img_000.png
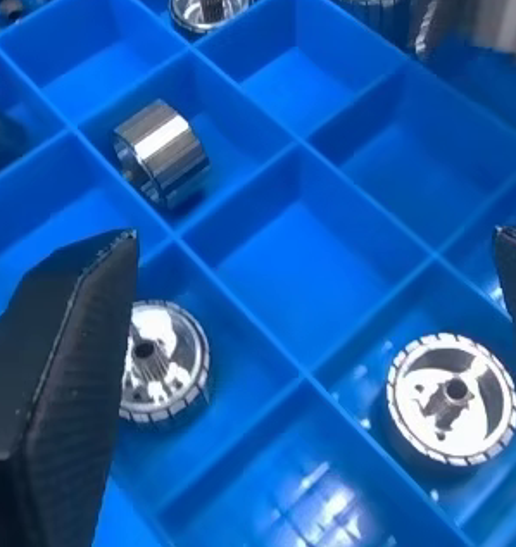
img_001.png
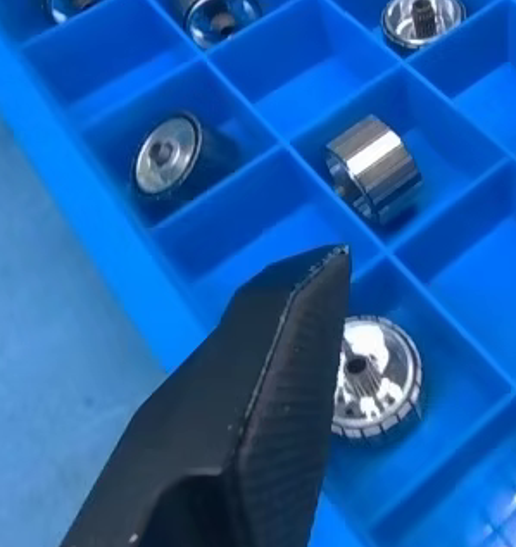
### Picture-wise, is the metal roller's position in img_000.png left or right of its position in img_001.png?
left

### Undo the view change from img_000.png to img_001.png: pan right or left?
right

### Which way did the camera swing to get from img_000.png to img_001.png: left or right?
left

